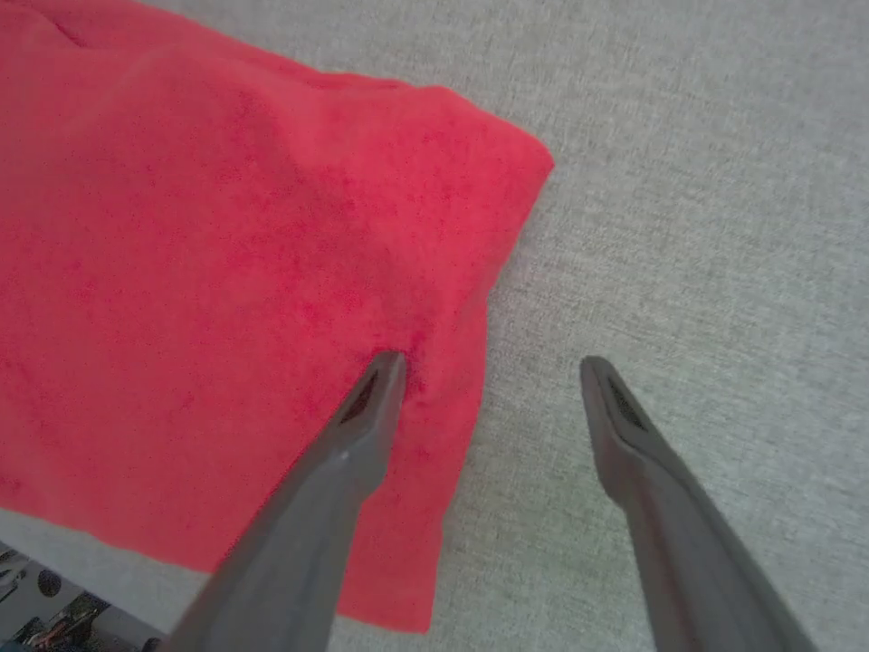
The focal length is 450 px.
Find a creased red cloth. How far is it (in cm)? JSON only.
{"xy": [203, 218], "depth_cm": 12.6}
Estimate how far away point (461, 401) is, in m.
0.121
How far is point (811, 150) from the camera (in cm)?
12.1
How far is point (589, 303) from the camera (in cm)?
12.5
